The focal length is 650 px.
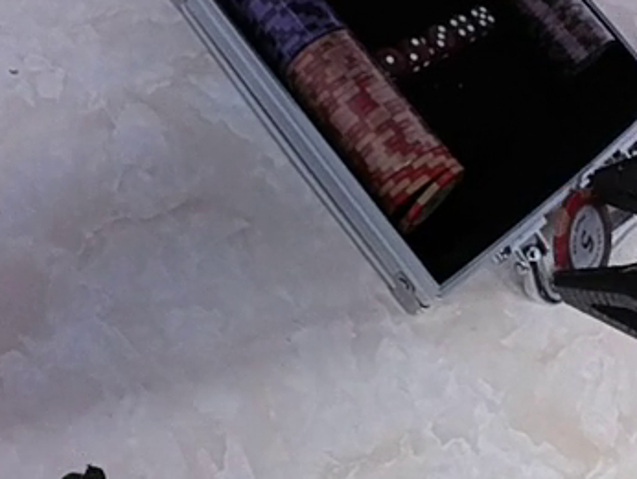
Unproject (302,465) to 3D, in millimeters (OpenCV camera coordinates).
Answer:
(-7, 91, 254)

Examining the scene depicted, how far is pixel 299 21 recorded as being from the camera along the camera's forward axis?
0.273 m

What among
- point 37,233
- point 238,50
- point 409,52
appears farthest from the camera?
point 409,52

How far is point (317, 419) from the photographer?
0.859ft

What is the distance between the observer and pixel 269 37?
0.278 meters

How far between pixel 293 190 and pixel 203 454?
4.79 inches

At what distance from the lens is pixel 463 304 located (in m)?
0.294

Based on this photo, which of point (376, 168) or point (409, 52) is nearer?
point (376, 168)

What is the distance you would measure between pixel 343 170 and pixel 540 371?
133mm

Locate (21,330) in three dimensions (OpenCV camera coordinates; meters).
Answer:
(-0.121, 0.038, 0.245)

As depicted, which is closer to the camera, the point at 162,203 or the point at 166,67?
the point at 162,203

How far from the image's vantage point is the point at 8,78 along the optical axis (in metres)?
0.278

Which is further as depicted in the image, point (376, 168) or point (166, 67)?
point (166, 67)

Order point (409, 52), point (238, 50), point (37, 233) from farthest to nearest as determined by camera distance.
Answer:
point (409, 52)
point (238, 50)
point (37, 233)

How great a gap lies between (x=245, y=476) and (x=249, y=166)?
0.134 m

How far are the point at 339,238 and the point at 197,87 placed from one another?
98 mm

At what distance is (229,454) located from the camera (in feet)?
0.816

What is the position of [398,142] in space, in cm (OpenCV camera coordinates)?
(3.3, -3.9, 26.3)

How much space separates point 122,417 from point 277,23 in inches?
7.00

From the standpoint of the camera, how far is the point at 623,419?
292 millimetres

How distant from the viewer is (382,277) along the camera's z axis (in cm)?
28.7

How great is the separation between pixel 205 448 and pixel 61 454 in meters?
0.057

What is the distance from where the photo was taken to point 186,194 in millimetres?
281
